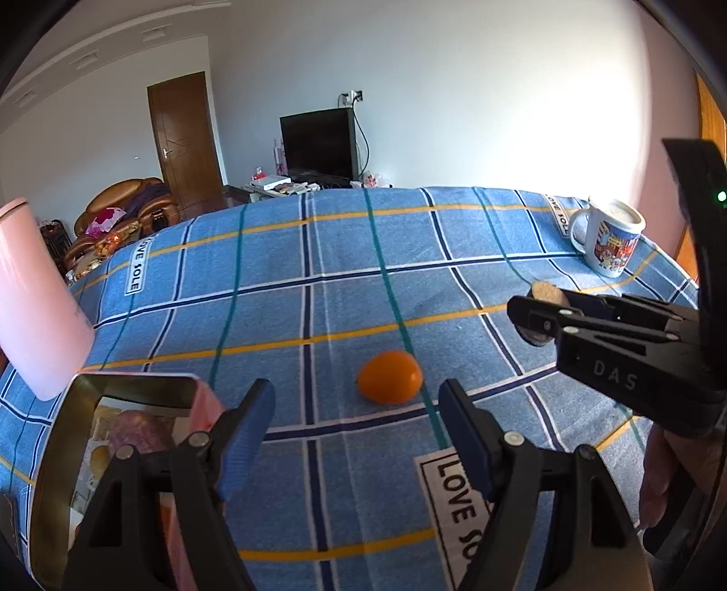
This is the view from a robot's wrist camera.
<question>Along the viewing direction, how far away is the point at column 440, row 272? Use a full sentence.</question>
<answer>Looking through the camera, the point at column 440, row 272 is about 11 inches away.</answer>
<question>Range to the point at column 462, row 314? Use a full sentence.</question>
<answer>The point at column 462, row 314 has a depth from the camera of 9 inches.</answer>
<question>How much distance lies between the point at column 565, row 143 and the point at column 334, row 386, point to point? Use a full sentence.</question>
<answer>The point at column 334, row 386 lies at a distance from the point at column 565, row 143 of about 47 inches.</answer>
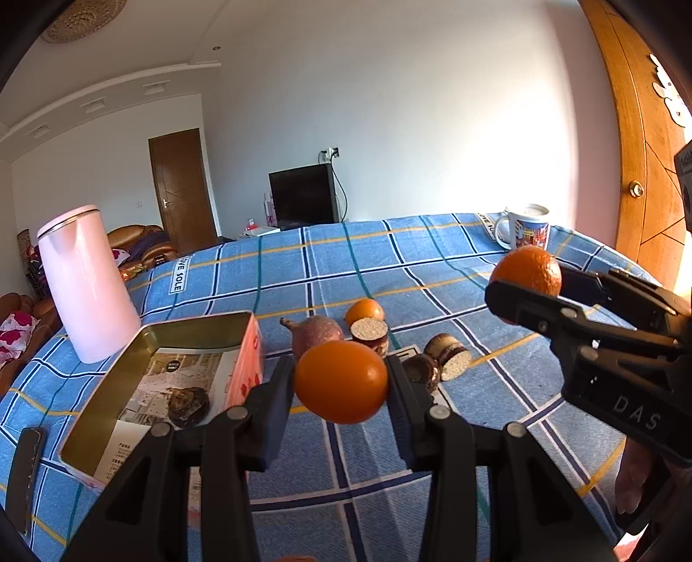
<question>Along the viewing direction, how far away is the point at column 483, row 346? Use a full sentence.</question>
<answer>Looking through the camera, the point at column 483, row 346 is about 9 inches away.</answer>
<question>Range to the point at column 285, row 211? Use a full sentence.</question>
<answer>The point at column 285, row 211 has a depth from the camera of 81 inches.</answer>
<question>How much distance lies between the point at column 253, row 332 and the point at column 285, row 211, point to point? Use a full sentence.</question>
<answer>The point at column 285, row 211 lies at a distance from the point at column 253, row 332 of about 78 inches.</answer>
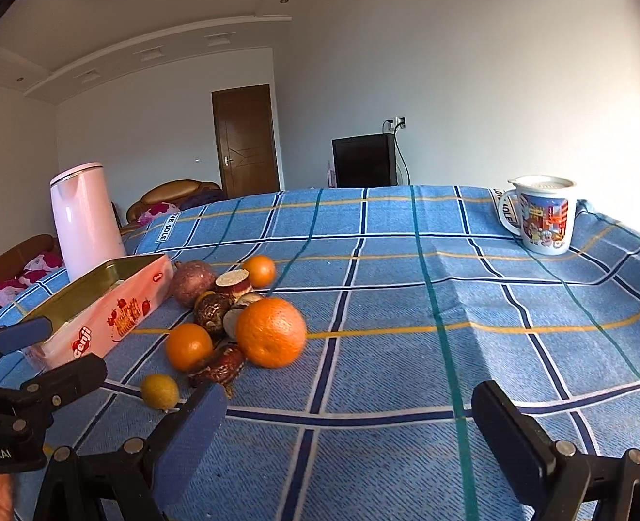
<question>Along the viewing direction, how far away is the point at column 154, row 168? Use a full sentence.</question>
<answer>Looking through the camera, the point at column 154, row 168 is about 147 inches away.</answer>
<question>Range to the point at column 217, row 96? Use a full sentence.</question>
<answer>The point at column 217, row 96 has a depth from the camera of 151 inches.</answer>
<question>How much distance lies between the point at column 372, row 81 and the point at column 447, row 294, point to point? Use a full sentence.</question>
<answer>The point at column 447, row 294 lies at a distance from the point at column 372, row 81 of about 81 inches.</answer>
